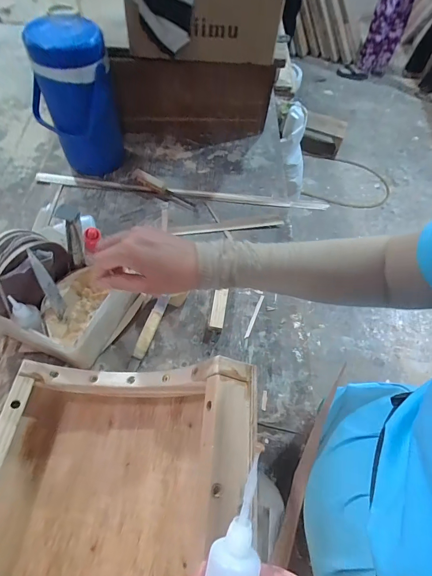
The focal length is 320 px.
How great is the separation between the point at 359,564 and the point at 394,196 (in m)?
2.141

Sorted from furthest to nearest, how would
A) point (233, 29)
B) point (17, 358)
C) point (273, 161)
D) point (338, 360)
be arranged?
point (338, 360), point (273, 161), point (233, 29), point (17, 358)

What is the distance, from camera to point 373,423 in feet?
1.094

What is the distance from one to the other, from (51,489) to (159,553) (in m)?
0.145

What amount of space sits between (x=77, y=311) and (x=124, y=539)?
28.4cm

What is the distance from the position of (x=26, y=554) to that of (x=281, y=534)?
275mm

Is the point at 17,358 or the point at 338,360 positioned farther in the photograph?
the point at 338,360

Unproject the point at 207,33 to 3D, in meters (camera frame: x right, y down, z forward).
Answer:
(-0.015, -0.443, 0.564)

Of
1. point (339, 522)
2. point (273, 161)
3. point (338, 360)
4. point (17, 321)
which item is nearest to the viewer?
point (339, 522)

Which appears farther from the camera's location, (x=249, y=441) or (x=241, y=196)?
(x=241, y=196)

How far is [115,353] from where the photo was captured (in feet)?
1.567

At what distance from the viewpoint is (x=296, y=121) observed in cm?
125.2

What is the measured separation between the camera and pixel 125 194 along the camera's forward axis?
2.136ft

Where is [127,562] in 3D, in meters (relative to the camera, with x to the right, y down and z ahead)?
(-0.090, 0.280, 0.330)

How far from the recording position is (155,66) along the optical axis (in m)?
0.633

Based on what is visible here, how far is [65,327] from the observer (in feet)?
1.465

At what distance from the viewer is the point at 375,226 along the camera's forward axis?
1872 millimetres

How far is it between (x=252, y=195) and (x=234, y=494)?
1.791ft

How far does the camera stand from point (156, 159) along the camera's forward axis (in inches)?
28.15

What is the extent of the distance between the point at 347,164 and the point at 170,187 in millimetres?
1811

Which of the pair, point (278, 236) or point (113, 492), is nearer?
point (113, 492)

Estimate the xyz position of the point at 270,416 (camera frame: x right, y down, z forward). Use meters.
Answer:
(0.075, 0.177, 0.446)

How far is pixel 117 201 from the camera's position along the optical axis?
2.101 ft
